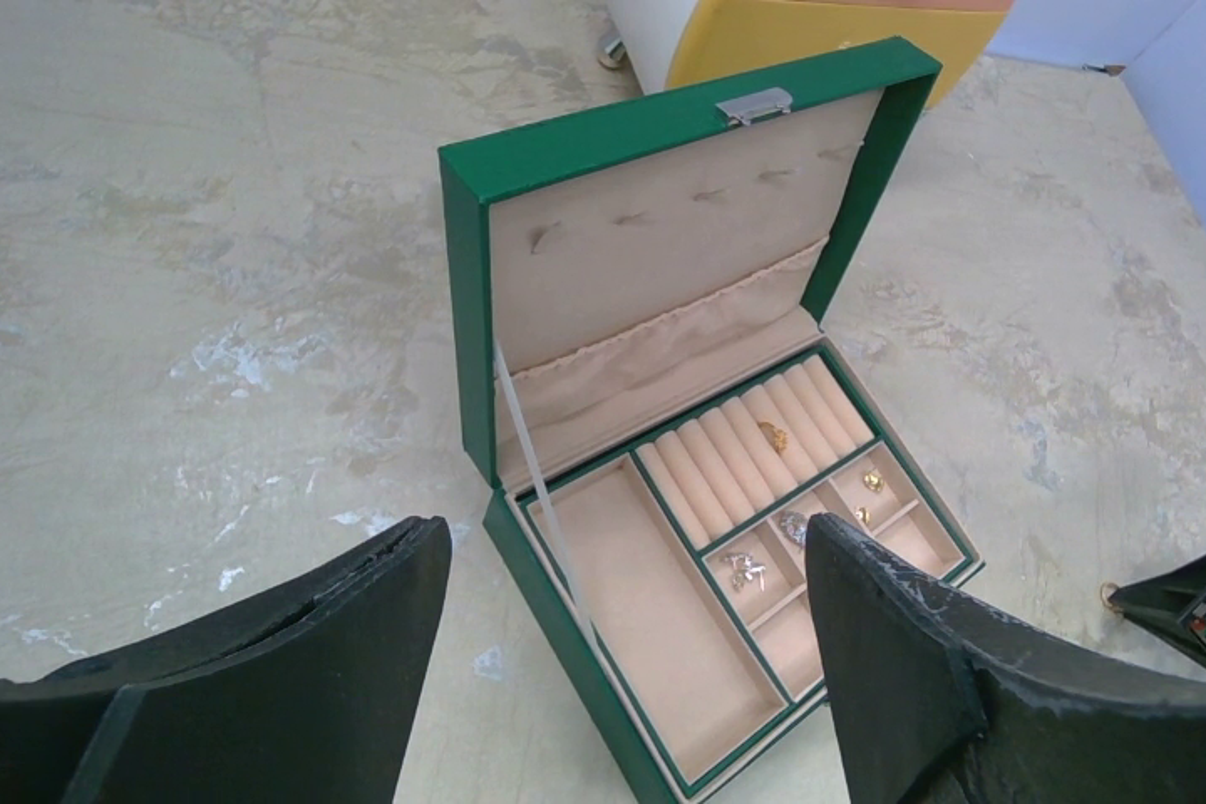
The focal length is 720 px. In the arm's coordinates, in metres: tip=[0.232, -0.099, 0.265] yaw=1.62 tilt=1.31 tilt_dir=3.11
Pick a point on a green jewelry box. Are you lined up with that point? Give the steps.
Green jewelry box: at (674, 422)
Going straight down, the gripper lands at: (498, 670)
Gap right in the image ≈ 0.076 m
Gap up in the image ≈ 0.125 m
Image right, in the arm's axes = (cos(yaw), sin(yaw)) = (cos(1.62), sin(1.62)) = (-0.049, 0.999)
Image up, in the arm's axes = (-sin(yaw), cos(yaw)) = (-0.999, -0.049)
Move = gap right * image right + gap up * image up = 0.076 * (-0.049, 0.999) + 0.125 * (-0.999, -0.049) = (-0.129, 0.070) m
Goal = tip + move = (0.232, -0.099) + (-0.129, 0.070) = (0.103, -0.029) m
Distance to move = sqrt((-0.129)^2 + 0.070^2) = 0.147 m
Lined up (within 0.02 m)? 0.147 >= 0.02, so no
